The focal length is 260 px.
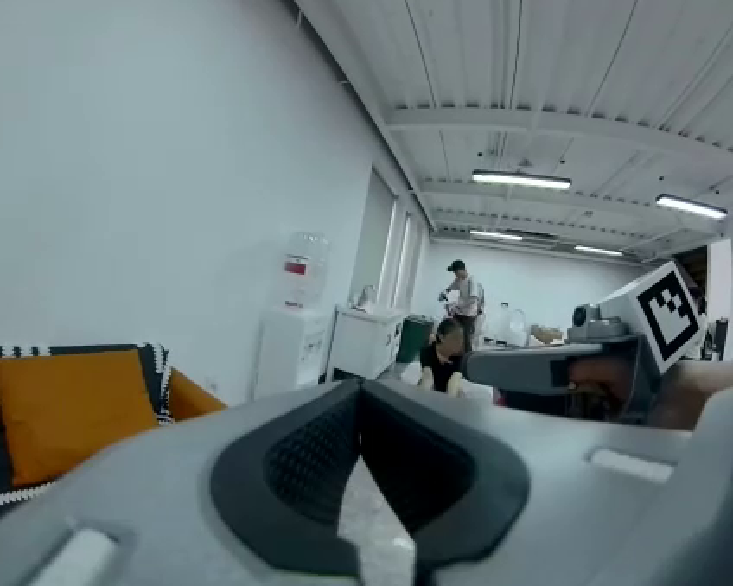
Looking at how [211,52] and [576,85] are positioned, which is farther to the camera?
[576,85]

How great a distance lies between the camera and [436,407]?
88 millimetres

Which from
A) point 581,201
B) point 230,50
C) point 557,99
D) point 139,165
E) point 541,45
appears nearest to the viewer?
point 139,165

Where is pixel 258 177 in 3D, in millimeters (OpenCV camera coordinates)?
(-646, -679, 1379)

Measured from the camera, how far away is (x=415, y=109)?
237.9 centimetres

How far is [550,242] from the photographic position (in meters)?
4.452

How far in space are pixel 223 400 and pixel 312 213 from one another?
1449 millimetres

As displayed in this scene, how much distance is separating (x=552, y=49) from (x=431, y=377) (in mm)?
2707

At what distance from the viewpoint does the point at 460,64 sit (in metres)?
1.672

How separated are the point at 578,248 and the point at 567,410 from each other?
578.7 centimetres

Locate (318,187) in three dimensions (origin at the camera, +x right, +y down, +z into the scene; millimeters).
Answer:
(-384, -844, 1959)

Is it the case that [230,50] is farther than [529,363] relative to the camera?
Yes

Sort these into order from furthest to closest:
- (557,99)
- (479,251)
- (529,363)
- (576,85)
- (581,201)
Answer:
(479,251)
(581,201)
(557,99)
(576,85)
(529,363)

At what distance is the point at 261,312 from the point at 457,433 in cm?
172.8

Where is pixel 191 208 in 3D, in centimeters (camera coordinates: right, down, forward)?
(-83.4, -38.2, 104.8)

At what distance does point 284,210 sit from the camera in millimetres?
1654

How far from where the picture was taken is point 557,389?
16.1 cm

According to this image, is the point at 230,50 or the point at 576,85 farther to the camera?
the point at 576,85

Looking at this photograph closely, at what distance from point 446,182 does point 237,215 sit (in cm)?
380.1

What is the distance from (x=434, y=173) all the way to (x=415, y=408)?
451.7cm

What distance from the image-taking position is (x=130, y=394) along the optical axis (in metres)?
0.721

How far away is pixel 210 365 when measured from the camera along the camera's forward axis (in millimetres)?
1310

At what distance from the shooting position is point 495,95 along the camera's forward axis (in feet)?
6.355
